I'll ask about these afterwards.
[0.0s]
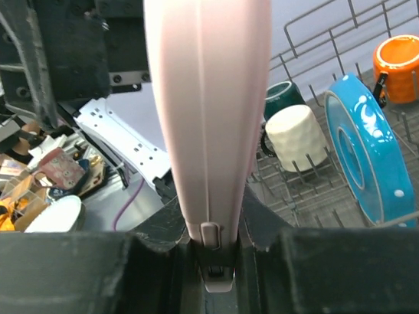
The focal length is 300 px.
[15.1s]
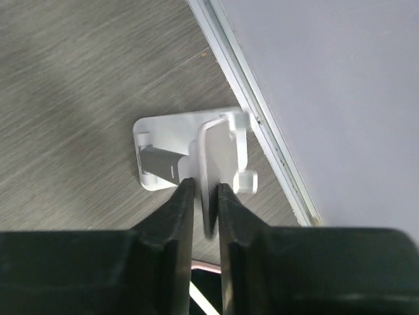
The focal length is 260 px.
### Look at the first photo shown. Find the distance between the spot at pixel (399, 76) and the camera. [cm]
about 46.7 cm

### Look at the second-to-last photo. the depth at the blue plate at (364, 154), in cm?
about 29.0 cm

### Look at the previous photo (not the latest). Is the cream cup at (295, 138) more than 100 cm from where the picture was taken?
nope

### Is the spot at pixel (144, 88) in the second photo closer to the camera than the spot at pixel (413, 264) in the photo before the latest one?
nope

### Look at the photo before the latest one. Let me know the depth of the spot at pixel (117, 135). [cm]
about 52.4 cm

